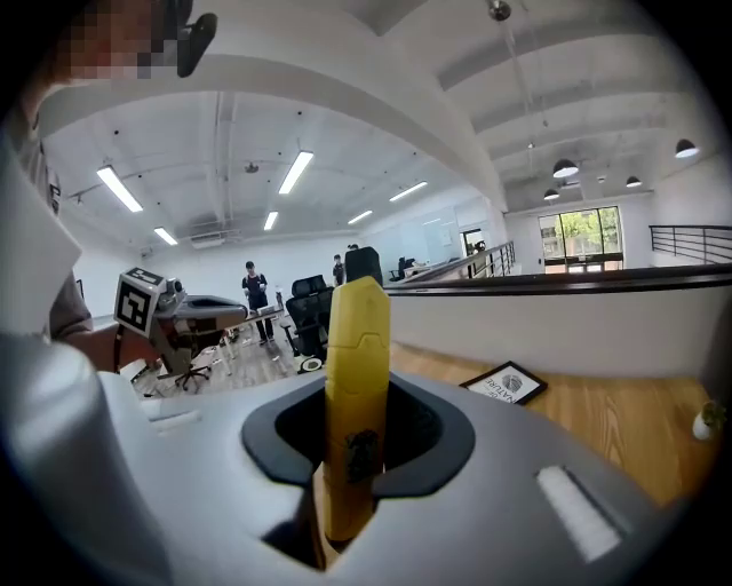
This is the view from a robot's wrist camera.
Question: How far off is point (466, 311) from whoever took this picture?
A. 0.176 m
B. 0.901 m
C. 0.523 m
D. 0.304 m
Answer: C. 0.523 m

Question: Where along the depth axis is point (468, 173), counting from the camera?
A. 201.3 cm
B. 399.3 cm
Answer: A. 201.3 cm

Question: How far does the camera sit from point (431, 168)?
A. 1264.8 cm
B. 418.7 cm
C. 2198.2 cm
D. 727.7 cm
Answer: B. 418.7 cm

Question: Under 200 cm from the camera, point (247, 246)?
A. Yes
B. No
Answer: B. No

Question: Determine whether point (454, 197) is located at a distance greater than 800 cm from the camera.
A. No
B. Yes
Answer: A. No

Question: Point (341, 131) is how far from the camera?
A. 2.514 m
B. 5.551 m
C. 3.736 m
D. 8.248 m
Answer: A. 2.514 m

